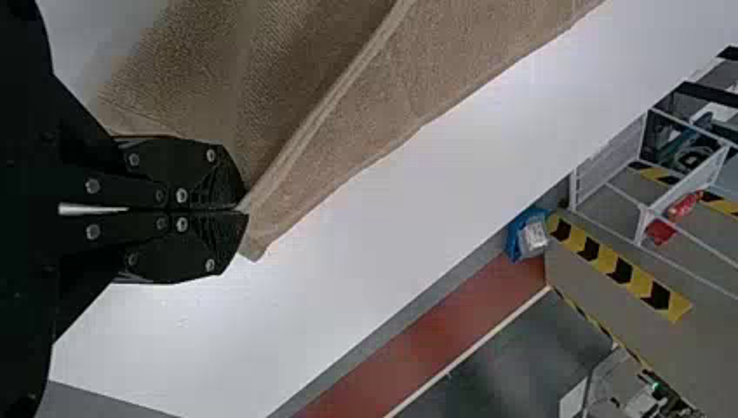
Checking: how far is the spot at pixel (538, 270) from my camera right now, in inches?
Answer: 104.8
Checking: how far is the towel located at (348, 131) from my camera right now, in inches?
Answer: 12.0
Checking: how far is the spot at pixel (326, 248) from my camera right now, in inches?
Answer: 14.9
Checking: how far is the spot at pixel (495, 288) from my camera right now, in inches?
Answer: 96.8
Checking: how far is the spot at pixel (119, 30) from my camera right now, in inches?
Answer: 8.2
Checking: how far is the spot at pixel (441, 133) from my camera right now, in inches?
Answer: 14.6
